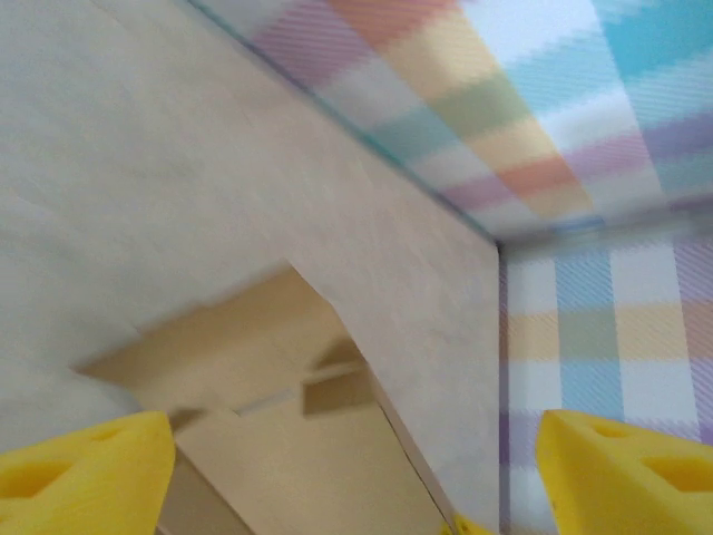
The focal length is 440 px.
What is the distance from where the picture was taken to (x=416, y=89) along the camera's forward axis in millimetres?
461

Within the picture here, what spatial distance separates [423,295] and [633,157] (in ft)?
1.035

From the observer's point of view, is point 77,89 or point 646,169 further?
point 646,169

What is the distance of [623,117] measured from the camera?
47.8cm

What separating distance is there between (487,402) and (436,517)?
44.2 cm

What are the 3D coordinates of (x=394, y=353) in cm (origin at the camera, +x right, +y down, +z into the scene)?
(5.2, 9.9, 51.0)

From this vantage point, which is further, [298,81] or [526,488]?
[526,488]

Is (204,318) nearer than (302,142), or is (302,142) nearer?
(204,318)

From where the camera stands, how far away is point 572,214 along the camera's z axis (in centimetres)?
70.5

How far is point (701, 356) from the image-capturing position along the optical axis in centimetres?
61.2

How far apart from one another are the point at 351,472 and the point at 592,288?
632 mm

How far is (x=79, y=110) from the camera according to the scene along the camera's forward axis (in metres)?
0.285

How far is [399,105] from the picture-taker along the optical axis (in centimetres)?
48.5

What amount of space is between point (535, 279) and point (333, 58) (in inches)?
22.26

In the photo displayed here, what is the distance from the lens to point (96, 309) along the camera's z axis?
276 millimetres

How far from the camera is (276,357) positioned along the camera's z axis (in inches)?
9.42

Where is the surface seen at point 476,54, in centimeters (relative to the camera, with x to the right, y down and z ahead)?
(11.9, -20.3, 41.0)
